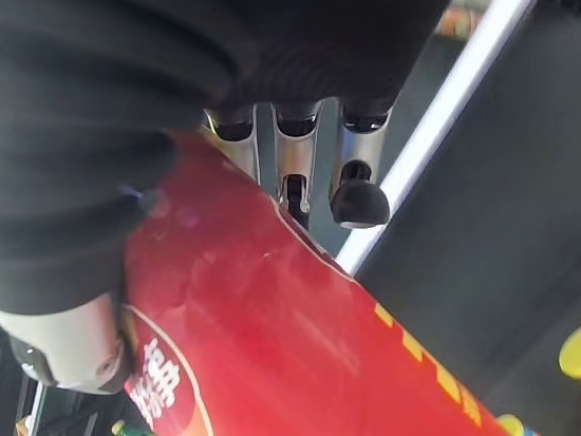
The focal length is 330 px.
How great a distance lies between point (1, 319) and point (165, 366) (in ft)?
0.12

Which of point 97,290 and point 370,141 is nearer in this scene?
point 97,290

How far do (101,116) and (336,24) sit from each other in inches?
1.76

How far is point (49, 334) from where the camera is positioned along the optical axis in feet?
0.21

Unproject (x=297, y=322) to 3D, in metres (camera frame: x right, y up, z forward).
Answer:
(0.002, -0.027, 0.084)

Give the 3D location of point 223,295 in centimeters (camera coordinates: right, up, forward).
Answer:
(-1.8, -2.0, 8.4)

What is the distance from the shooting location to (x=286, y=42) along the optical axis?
66 mm

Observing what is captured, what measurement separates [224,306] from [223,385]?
1.8 cm

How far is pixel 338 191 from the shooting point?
0.450 ft

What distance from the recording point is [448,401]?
9.1 centimetres

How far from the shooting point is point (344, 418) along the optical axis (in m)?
0.08

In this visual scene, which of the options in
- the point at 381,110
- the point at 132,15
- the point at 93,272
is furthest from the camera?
the point at 381,110

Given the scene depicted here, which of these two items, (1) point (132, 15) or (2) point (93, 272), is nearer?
(1) point (132, 15)

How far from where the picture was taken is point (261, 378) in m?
0.08

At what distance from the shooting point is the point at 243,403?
7.3cm

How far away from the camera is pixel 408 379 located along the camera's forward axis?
89 mm
